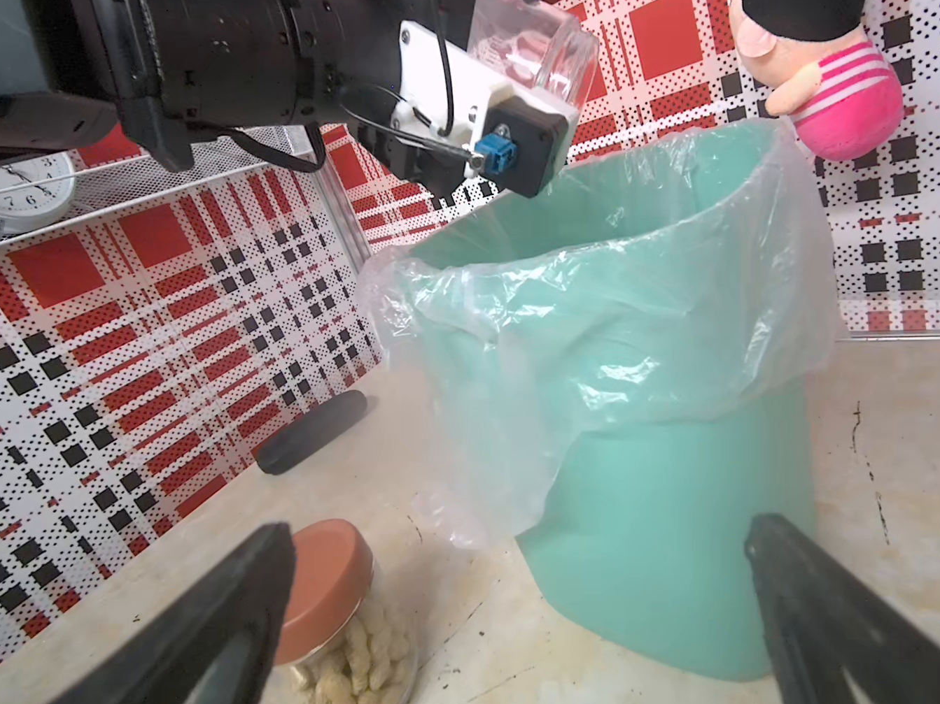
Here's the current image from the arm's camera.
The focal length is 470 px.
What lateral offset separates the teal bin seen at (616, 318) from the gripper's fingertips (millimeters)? Around 39 millimeters to the right.
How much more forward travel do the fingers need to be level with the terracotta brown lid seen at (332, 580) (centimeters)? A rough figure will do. 12 centimeters.
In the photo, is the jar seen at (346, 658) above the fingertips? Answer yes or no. No.
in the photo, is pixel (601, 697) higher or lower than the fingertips In the photo, pixel (601, 697) appears lower than the fingertips.
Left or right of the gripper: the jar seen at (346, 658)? Looks like left.
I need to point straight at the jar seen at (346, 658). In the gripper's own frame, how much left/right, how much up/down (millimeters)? Shift 108 millimeters to the left and 236 millimeters down.
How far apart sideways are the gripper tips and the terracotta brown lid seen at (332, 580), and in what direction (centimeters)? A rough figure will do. 11 centimeters to the left, more or less.
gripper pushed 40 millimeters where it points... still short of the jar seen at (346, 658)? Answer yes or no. Yes.
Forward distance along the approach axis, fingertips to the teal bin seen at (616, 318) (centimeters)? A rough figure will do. 10 centimeters forward.
